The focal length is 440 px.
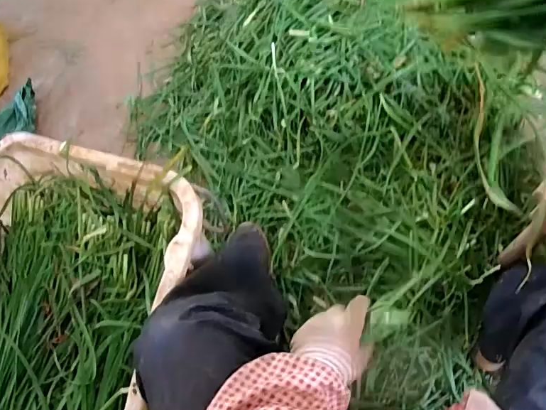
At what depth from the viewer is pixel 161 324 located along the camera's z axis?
0.432m

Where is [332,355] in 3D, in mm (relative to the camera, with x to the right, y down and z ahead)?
(61, 160, 446)

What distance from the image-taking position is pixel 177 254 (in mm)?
560

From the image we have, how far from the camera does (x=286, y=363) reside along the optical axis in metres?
0.424

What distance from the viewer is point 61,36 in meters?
1.345

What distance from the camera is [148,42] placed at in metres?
1.220

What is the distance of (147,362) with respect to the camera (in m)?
0.416

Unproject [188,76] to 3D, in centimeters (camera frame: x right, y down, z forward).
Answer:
(-23.6, -33.9, 111.7)

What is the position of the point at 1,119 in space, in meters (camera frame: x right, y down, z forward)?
(-0.838, -0.265, 1.117)

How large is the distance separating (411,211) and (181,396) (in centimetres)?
54.2

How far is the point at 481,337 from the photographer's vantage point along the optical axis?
0.722 meters

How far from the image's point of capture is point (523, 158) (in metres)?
0.894

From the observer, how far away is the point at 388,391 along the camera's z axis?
69.5 centimetres
